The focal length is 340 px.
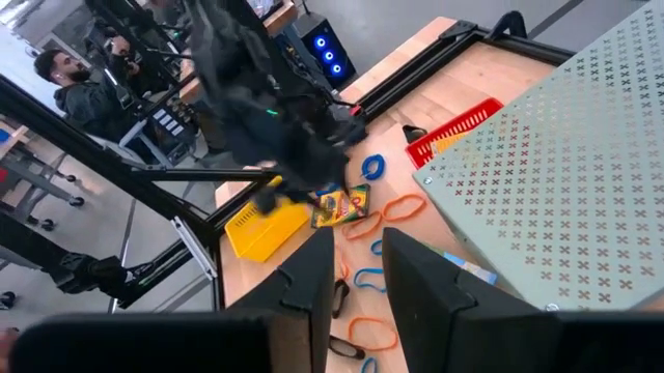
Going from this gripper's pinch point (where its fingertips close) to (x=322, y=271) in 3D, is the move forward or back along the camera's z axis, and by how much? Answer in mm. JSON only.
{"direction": "back", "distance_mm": 35}

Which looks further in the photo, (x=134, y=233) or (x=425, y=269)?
(x=134, y=233)

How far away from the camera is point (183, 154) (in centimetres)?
251.8

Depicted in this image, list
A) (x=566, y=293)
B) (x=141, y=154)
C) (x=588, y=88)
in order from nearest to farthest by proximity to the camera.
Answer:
1. (x=566, y=293)
2. (x=588, y=88)
3. (x=141, y=154)

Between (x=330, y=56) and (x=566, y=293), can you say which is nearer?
(x=566, y=293)

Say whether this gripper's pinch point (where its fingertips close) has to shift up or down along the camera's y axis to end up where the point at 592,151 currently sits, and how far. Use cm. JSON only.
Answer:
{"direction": "up", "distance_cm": 4.7}

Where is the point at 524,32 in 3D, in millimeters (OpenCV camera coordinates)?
(381, -299, 657)

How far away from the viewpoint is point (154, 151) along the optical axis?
92.62 inches

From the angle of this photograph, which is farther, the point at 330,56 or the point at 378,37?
the point at 378,37

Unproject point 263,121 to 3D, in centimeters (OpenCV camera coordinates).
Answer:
(-6.9, -6.4, 34.2)

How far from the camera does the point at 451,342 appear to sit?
6.2 cm

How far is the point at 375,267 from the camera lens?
501 millimetres

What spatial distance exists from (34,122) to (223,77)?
1.301 feet

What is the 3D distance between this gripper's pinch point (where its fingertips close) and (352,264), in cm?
43.2

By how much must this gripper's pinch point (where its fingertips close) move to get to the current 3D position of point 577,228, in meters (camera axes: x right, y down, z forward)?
(0.183, 0.016, 0.153)

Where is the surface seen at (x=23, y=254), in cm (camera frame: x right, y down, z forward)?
(-56.8, 12.9, 61.9)

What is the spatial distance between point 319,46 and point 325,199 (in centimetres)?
213.4

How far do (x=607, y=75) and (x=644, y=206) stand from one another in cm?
15.8

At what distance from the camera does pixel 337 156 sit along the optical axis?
41.5 centimetres

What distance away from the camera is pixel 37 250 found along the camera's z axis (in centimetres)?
63.5

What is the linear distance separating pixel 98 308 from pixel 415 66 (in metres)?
2.858

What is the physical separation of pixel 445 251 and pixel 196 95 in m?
1.673

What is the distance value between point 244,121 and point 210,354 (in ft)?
1.067

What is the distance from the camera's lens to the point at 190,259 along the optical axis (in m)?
0.776

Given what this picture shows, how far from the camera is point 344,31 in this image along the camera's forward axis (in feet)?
11.081

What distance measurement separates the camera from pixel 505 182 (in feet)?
1.045

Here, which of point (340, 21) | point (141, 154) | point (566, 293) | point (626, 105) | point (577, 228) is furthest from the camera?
point (340, 21)
